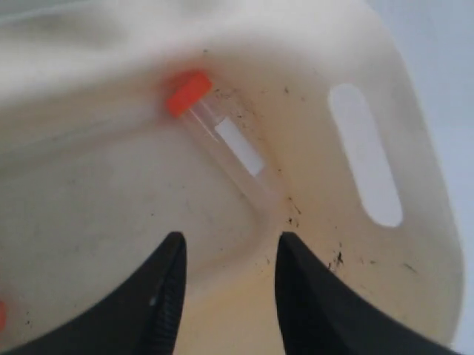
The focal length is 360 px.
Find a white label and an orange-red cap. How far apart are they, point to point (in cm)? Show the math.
White label: at (250, 159), depth ≈ 27.3 cm
Orange-red cap: at (198, 85), depth ≈ 24.9 cm
Gap across the image ≈ 6.2 cm
Depth gap = 27.3 − 24.9 = 2.4 cm
Straight-line distance = √(gap across the image² + depth gap²) = √(6.2² + 2.4²) = 6.6 cm
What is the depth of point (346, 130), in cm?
19.4
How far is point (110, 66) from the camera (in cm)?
17.3
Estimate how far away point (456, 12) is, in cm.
27.3
